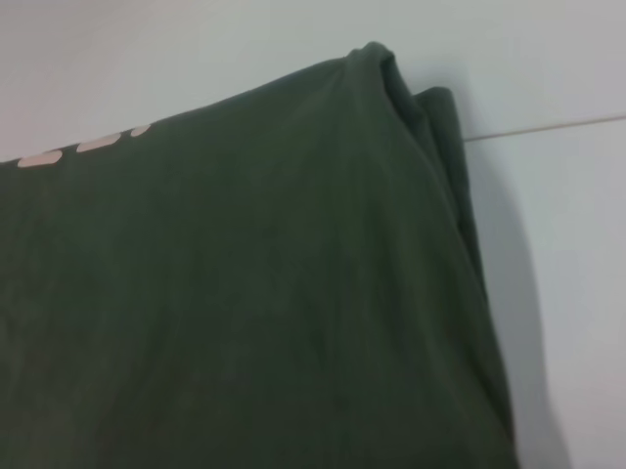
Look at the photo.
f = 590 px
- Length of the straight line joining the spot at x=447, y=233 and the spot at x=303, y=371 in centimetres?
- 7.9 centimetres
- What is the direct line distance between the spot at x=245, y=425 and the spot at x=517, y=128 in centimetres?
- 18.4 centimetres
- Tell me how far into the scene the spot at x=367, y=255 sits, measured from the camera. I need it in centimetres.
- 24.5 centimetres
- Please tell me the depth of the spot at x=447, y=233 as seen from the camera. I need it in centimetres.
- 23.6 centimetres
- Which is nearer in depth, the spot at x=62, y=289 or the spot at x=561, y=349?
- The spot at x=561, y=349
